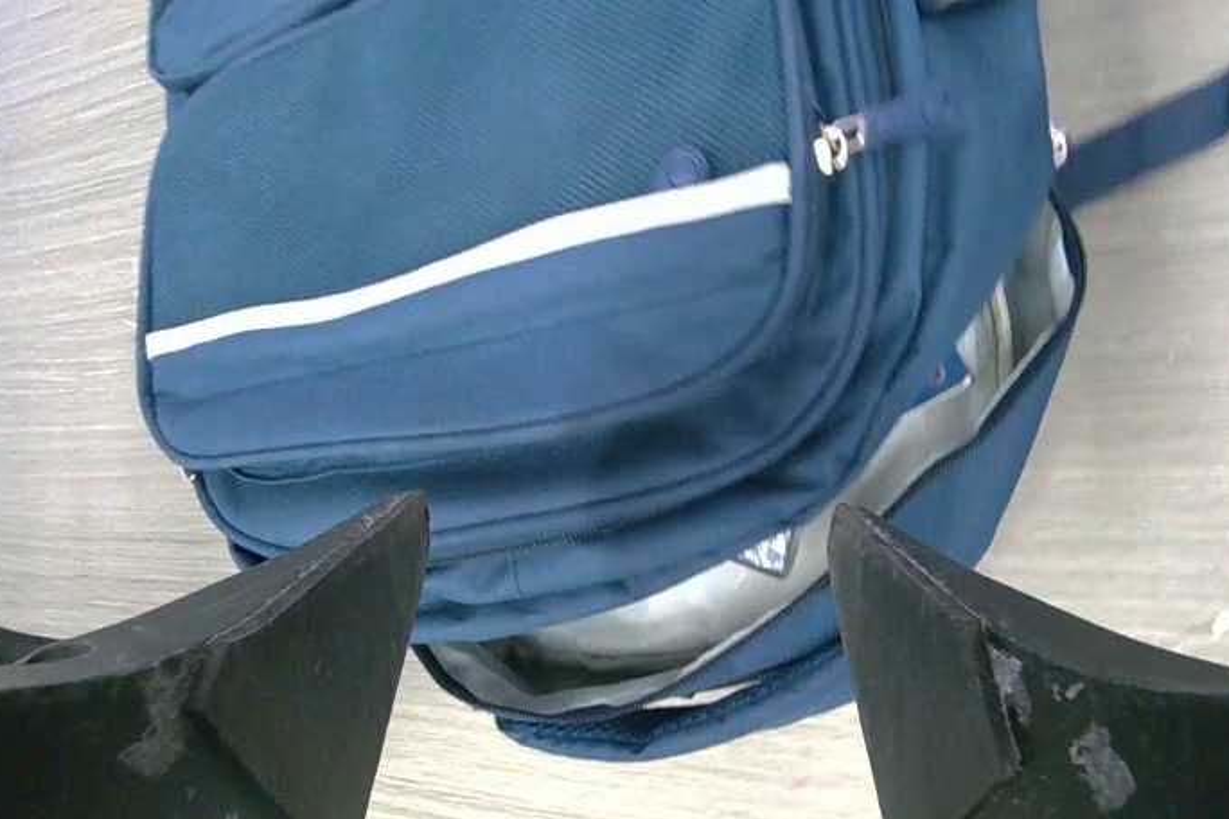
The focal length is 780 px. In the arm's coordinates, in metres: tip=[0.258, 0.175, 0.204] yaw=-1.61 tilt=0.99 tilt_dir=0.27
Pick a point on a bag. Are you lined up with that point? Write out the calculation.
Bag: pixel (615, 268)
Spot straight below the gripper: (748, 502)
Offset right in the picture ≈ -0.035 m
Offset up in the picture ≈ 0.068 m
Picture right, in the arm's axes = (cos(yaw), sin(yaw)) = (cos(-1.61), sin(-1.61)) = (-0.039, -0.999)
Picture up, in the arm's axes = (-sin(yaw), cos(yaw)) = (0.999, -0.039)
Move = offset right · picture right + offset up · picture up = -0.035 · (-0.039, -0.999) + 0.068 · (0.999, -0.039) = (0.069, 0.032) m
Target = tip + move = (0.258, 0.175) + (0.069, 0.032) = (0.327, 0.207) m
Distance to move = √(0.069² + 0.032²) = 0.076 m
Lined up (within 0.02 m)? 0.076 ≥ 0.02, so no
